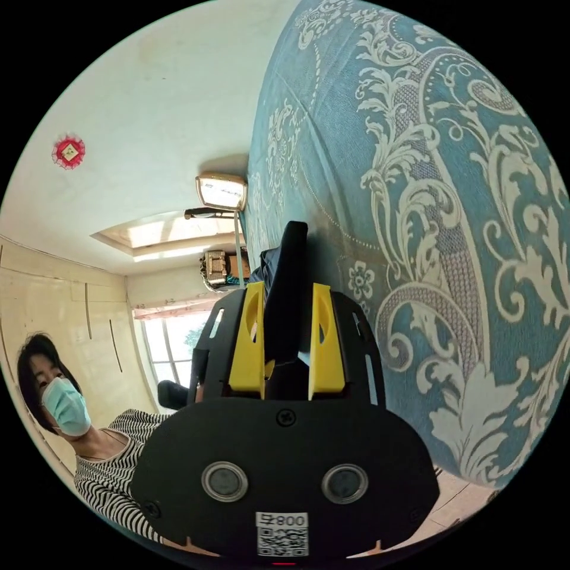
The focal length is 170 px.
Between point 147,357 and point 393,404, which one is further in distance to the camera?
point 147,357

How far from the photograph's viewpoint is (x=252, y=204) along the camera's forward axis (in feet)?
3.83

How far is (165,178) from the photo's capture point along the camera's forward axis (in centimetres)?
101.4

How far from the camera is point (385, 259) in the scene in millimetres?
167

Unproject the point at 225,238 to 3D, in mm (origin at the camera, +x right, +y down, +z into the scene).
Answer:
(-1233, -1062, 3103)

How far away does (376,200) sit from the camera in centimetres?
16.1

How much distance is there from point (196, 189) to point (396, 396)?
1940mm

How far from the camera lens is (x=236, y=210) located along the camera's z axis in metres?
1.69

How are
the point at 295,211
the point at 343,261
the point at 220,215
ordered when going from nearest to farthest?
the point at 343,261
the point at 295,211
the point at 220,215

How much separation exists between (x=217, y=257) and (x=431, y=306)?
12.407 ft

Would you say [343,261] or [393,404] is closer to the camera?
[393,404]

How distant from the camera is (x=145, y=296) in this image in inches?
146.86

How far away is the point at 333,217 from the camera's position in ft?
0.83

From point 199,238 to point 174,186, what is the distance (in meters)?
1.89

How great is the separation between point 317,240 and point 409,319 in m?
0.23

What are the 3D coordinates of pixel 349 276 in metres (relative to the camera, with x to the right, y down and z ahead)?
(0.090, -0.023, 0.235)

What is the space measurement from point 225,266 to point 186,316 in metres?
2.18

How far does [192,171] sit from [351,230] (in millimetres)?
1550

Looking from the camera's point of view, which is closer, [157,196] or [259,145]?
[259,145]

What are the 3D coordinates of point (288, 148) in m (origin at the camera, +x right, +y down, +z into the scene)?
(0.001, -0.424, 0.385)

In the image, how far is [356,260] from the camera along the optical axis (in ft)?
0.71

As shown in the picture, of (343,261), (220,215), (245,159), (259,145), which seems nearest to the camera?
(343,261)

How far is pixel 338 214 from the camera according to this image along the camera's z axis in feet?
0.79
